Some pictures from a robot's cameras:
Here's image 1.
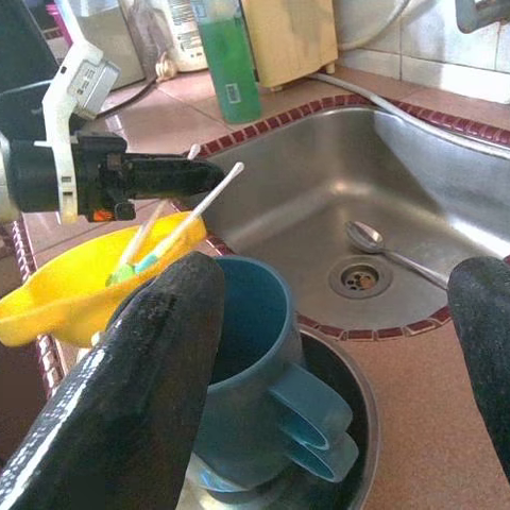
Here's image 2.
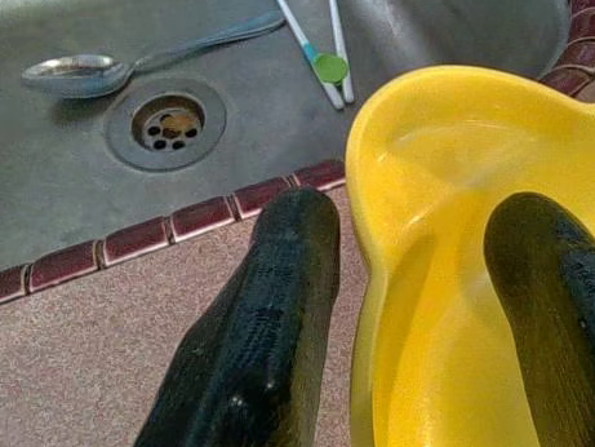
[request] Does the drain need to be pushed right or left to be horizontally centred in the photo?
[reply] right
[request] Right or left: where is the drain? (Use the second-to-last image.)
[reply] right
